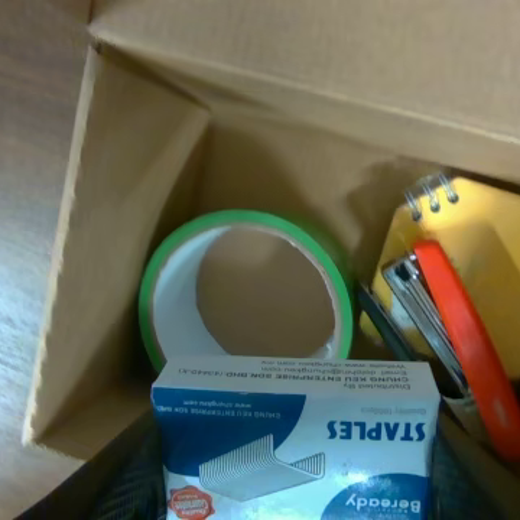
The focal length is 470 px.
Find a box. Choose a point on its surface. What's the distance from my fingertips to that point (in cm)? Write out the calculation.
Where the fingertips would meet: at (295, 431), depth ≈ 9.5 cm
Box: at (315, 452), depth ≈ 8.1 cm
Ahead = object depth - fingertip depth = 8.1 - 9.5 = -1.4 cm
Right of the fingertips ≈ 0.4 cm
Down from the fingertips ≈ -0.1 cm
Distance = sqrt(ahead^2 + right^2 + down^2) = sqrt((-1.4)^2 + 0.4^2 + (-0.1)^2) = 1.5 cm
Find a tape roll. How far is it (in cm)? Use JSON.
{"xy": [176, 334], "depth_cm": 21.2}
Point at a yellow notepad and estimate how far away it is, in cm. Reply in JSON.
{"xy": [510, 237], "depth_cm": 20.2}
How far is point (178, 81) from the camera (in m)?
0.166
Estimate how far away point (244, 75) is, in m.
0.129
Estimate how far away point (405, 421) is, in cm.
8.0
